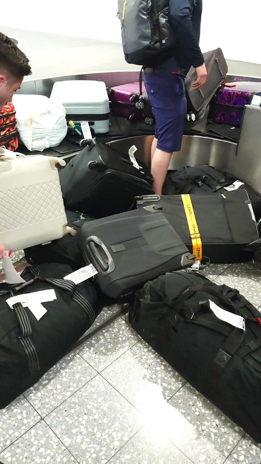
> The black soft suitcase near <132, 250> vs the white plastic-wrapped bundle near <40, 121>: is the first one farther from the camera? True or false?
False.
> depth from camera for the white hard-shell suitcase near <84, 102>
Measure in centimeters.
315.7 cm.
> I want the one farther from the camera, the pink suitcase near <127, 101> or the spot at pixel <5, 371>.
The pink suitcase near <127, 101>.
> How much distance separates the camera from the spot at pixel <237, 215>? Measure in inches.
101.8 in.
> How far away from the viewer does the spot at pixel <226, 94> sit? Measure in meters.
3.423 m.
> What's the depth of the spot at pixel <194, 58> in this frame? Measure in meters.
2.527 m.
